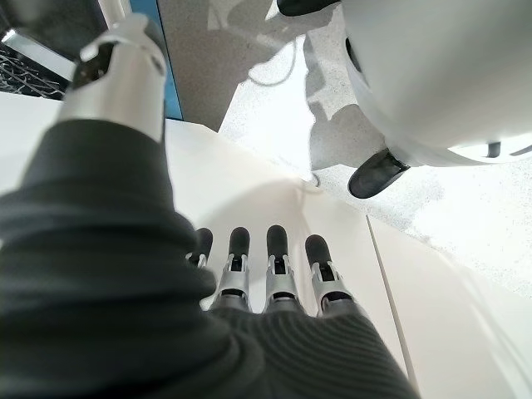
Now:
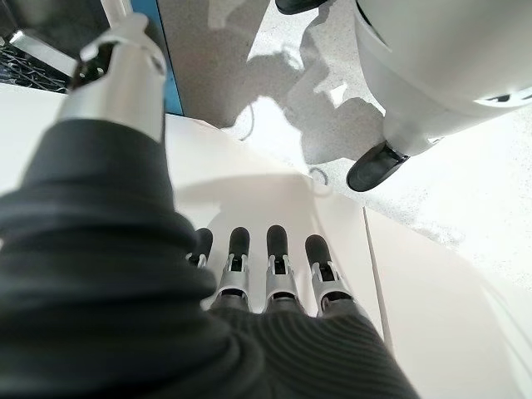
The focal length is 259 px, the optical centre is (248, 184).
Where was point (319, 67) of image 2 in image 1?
[321, 72]
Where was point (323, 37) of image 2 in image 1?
[326, 41]
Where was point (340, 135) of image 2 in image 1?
[342, 141]
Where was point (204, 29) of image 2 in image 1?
[204, 31]
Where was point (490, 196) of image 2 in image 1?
[492, 205]
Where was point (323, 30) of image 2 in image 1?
[326, 34]
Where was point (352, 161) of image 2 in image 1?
[353, 168]
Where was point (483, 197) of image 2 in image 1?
[485, 206]
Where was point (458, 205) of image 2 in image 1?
[460, 213]
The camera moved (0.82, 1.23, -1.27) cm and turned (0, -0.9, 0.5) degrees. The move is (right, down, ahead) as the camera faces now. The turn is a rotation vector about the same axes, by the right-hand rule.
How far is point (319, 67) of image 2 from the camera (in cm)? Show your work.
Same point in image 1: (321, 72)
Lens distortion: small
Corrected for the turn = (321, 72) rotated by (0, 0.9, -0.5) degrees = (324, 71)
Parallax in x = 324 - 319 = 5 px, too small to triangulate
Depth ≈ 55.1 cm
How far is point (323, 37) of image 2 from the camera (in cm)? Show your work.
Same point in image 1: (326, 41)
Lens distortion: small
Corrected for the turn = (326, 41) rotated by (0, 0.9, -0.5) degrees = (329, 40)
Parallax in x = 329 - 323 = 6 px, too small to triangulate
Depth ≈ 54.3 cm
